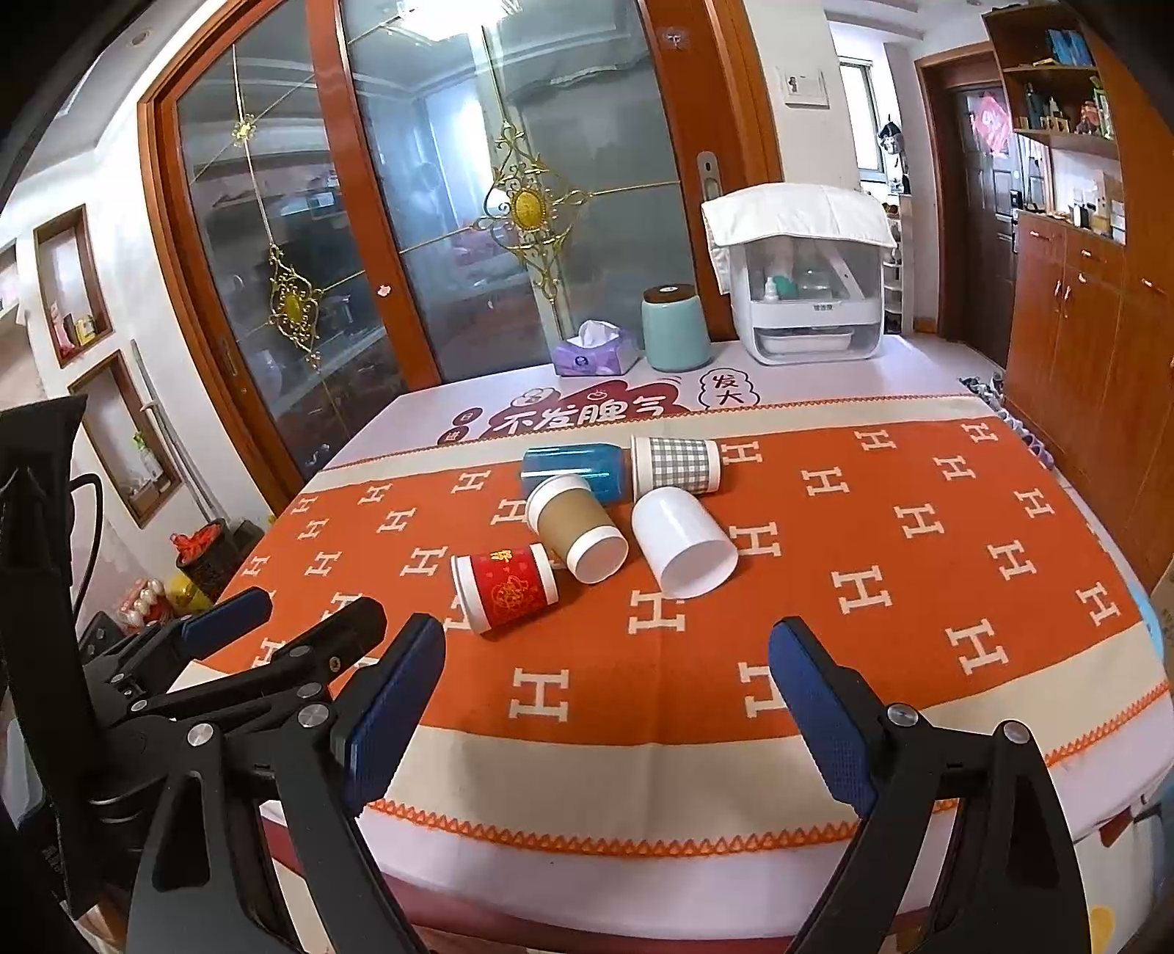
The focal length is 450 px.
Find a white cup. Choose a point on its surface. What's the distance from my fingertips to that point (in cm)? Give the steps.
Where the fingertips would meet: pixel (609, 627), depth ≈ 12.9 cm
White cup: pixel (681, 541), depth ≈ 36.0 cm
Ahead = object depth − fingertip depth = 36.0 − 12.9 = 23.1 cm
Right of the fingertips ≈ 6.0 cm
Down from the fingertips ≈ -0.5 cm
Total distance = √(ahead² + right² + down²) = √(23.1² + 6.0² + (-0.5)²) = 23.9 cm
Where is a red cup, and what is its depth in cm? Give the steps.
Pixel: (507, 588)
Edge pixels: (459, 599), (552, 571)
Size in pixels = √((552 − 459)² + (599 − 571)²) = 97 px
Real size ≈ 8.3 cm
Distance from the camera = focal length × real size ÷ size in pixels = 450 × 8.3 ÷ 97 = 38.5 cm
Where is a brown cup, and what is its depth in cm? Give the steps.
Pixel: (577, 527)
Edge pixels: (541, 482), (609, 576)
Size in pixels = √((609 − 541)² + (576 − 482)²) = 116 px
Real size ≈ 11.0 cm
Distance from the camera = focal length × real size ÷ size in pixels = 450 × 11.0 ÷ 116 = 42.7 cm
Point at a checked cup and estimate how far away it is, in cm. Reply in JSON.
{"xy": [676, 464], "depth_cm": 45.6}
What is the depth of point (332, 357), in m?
1.09
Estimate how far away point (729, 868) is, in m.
0.20
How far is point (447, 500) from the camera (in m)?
0.59
